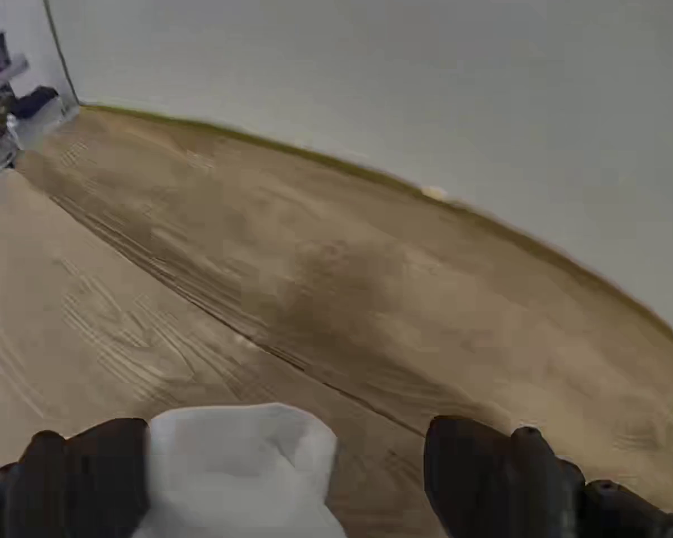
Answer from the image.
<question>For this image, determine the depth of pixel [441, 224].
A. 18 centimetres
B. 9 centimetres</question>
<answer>A. 18 centimetres</answer>
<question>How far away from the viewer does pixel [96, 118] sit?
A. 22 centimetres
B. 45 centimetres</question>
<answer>A. 22 centimetres</answer>
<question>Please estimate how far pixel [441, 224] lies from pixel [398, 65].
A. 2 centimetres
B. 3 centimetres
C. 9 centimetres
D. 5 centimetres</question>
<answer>C. 9 centimetres</answer>
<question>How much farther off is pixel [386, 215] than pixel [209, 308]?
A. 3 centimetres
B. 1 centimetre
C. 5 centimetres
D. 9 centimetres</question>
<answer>C. 5 centimetres</answer>
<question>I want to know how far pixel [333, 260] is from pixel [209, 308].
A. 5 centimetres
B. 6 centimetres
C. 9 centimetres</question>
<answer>B. 6 centimetres</answer>
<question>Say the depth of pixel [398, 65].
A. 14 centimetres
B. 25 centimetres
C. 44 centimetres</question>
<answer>A. 14 centimetres</answer>
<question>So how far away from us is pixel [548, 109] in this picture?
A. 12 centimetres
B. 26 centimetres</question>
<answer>A. 12 centimetres</answer>
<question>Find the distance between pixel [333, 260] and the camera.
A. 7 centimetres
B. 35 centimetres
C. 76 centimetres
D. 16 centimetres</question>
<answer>D. 16 centimetres</answer>
